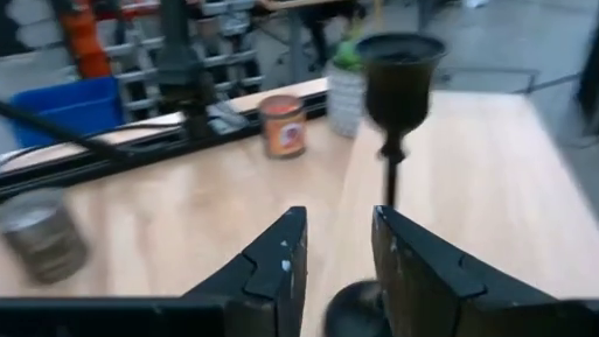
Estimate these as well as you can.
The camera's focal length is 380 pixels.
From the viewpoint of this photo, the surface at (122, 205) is 573 millimeters away.
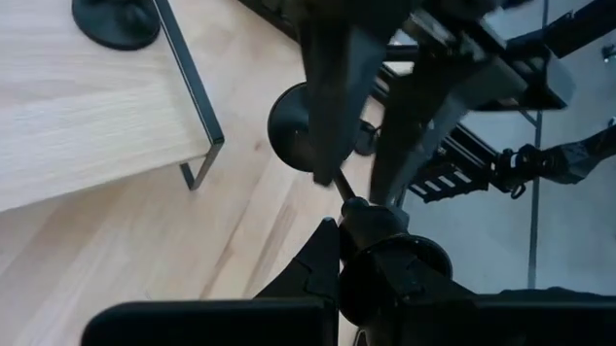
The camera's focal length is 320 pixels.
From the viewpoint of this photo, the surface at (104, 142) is 258 millimeters away.
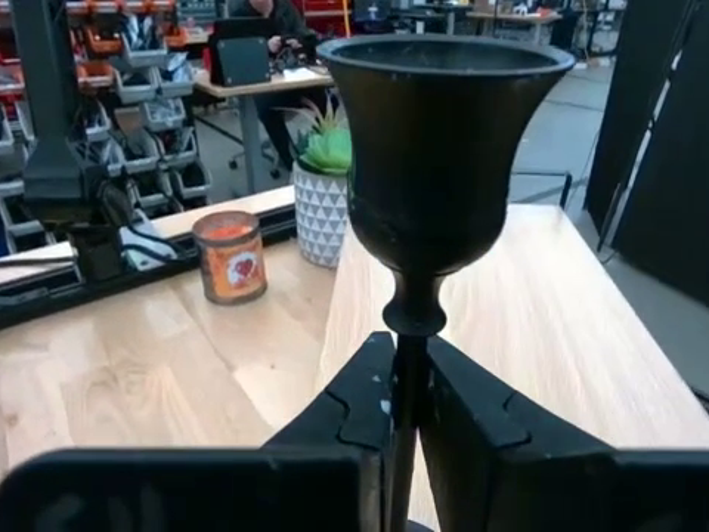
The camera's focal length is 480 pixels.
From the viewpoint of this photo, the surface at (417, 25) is 4620 millimeters away.
